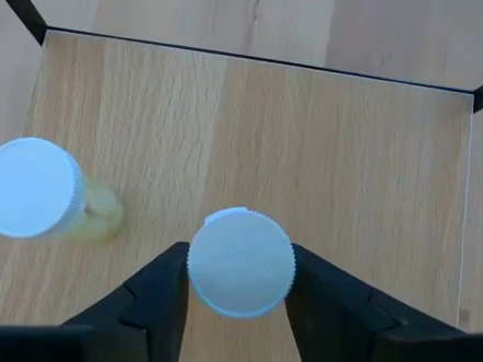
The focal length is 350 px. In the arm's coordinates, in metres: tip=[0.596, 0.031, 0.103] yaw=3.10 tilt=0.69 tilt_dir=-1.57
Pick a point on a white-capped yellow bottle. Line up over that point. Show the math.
White-capped yellow bottle: at (239, 263)
Where the gripper would land: (237, 261)
Offset right in the image ≈ -0.001 m
Offset up in the image ≈ -0.005 m
Image right, in the arm's axes = (cos(yaw), sin(yaw)) = (cos(3.10), sin(3.10)) = (-0.999, 0.042)
Image up, in the arm's axes = (-sin(yaw), cos(yaw)) = (-0.042, -0.999)
Move = offset right × image right + offset up × image up = -0.001 × (-0.999, 0.042) + (-0.005) × (-0.042, -0.999) = (0.001, 0.005) m
Goal = tip + move = (0.596, 0.031) + (0.001, 0.005) = (0.597, 0.036) m
Distance to move = √(0.001² + 0.005²) = 0.005 m
Already lined up (within 0.02 m)? 0.005 < 0.02, so yes
